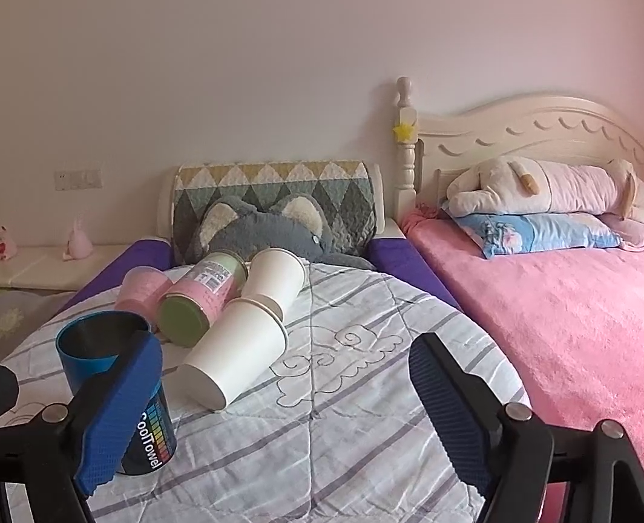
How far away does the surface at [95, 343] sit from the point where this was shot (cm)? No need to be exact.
22 cm.
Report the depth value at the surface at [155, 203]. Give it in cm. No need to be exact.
134 cm.
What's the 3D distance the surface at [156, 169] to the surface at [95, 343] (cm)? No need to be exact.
Around 124 cm, point to point.
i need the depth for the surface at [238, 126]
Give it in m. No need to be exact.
Approximately 1.26 m.
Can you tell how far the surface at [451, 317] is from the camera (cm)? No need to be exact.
I'd say 44 cm.
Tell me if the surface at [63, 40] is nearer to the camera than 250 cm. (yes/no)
yes
